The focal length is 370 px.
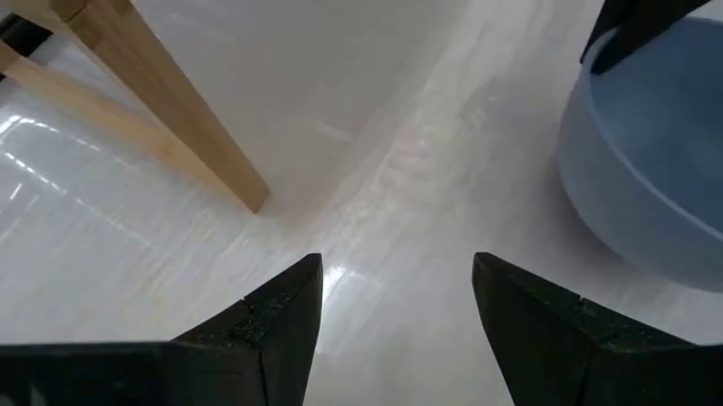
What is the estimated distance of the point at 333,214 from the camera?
25.2 centimetres

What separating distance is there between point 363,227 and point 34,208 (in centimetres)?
23.8

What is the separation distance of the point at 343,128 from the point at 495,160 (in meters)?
0.11

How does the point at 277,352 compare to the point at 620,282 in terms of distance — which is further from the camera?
the point at 620,282

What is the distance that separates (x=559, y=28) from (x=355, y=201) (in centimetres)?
23.2

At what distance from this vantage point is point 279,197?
0.26 metres

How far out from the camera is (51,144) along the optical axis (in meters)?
0.28

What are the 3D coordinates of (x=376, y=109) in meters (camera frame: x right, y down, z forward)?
(0.009, -0.075, 0.283)

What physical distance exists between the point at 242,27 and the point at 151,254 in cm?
20.8

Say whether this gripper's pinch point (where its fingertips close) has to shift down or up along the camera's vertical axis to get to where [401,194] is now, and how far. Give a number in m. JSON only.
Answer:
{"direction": "up", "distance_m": 0.027}

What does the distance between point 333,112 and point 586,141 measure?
0.583 feet

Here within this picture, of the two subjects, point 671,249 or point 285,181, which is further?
point 285,181

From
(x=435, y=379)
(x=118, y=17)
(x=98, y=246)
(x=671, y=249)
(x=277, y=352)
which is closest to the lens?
(x=277, y=352)

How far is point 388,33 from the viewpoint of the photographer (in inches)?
12.29

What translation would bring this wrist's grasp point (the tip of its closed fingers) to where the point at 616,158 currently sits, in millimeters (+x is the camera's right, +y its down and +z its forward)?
(96, -39, 43)

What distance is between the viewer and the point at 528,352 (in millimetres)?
78

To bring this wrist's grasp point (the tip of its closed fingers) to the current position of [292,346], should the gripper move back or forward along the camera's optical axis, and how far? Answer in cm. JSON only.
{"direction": "back", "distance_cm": 3.4}

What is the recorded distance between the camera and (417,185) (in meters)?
0.26

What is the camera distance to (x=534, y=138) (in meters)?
0.27

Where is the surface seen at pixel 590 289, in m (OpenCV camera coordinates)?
(0.142, 0.052, 0.228)

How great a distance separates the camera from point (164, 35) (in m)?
0.32

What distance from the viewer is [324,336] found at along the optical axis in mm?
223

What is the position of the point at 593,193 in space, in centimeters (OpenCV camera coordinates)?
(10.8, -0.6, 17.2)

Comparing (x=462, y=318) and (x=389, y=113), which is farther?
(x=389, y=113)

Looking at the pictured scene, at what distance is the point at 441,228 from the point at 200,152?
0.505 feet

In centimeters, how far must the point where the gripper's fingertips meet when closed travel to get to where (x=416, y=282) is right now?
12.9

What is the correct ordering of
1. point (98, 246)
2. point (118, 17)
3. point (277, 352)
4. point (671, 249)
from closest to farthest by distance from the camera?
point (277, 352)
point (118, 17)
point (671, 249)
point (98, 246)
